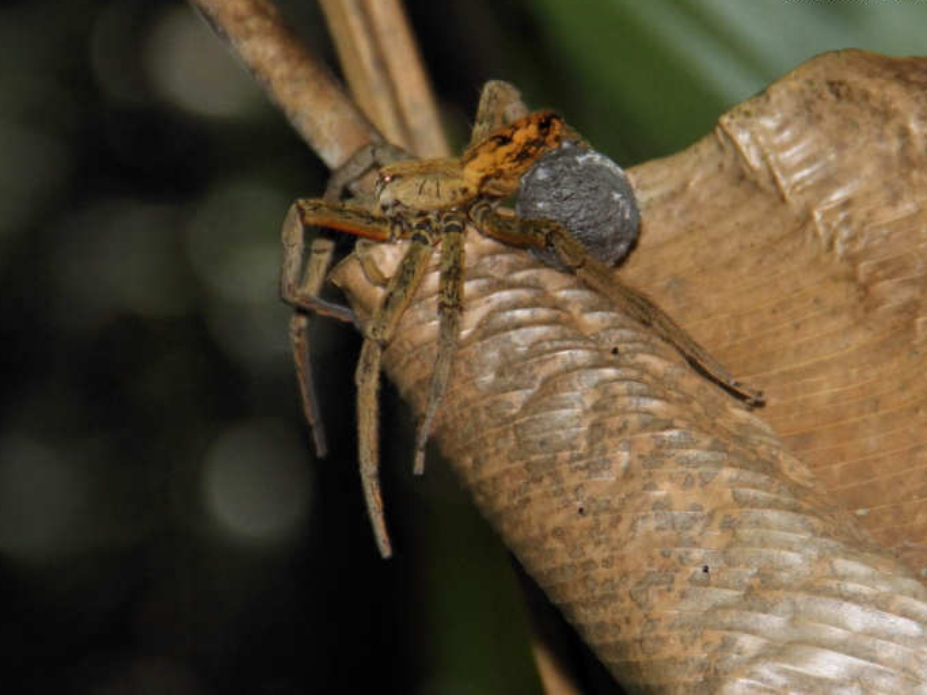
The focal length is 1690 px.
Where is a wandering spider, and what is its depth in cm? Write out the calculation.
Position in the image: (440, 226)
Edge pixels: (293, 335), (615, 168)
Span in the image = sqrt((615 - 293)^2 + (335 - 168)^2) = 363 px
True span: about 5.2 cm
Distance from the camera = focal length * true span / span in the image = 1690 * 5.2 / 363 = 24.2 cm
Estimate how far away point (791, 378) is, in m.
0.216
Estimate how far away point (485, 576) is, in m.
0.258
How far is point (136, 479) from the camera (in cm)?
30.0
